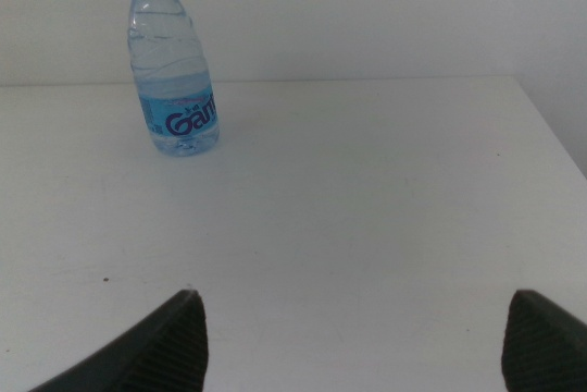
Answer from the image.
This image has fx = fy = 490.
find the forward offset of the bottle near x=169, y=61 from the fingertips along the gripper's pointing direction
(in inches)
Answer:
13.3
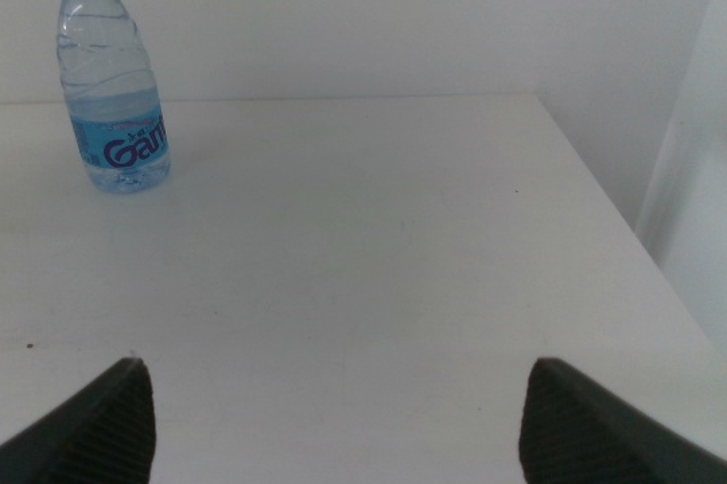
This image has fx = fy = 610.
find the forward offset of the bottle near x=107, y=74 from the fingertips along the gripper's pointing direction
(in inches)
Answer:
13.3
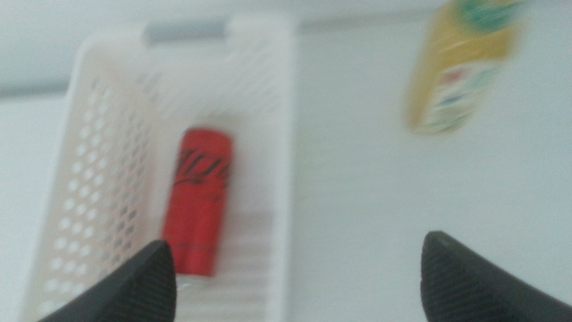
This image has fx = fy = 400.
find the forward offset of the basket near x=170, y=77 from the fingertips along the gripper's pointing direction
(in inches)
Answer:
11.4
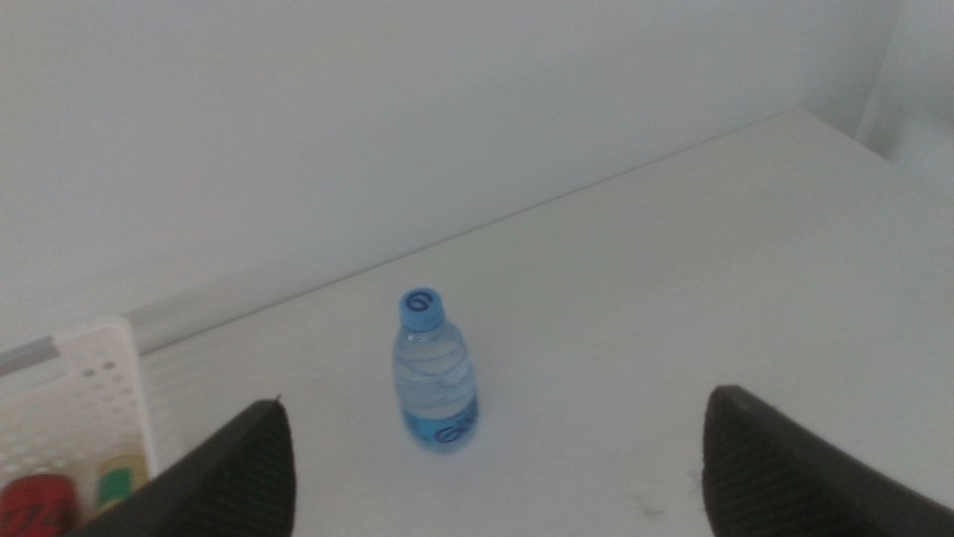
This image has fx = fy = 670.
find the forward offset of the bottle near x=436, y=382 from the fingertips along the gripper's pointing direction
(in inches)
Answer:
13.5
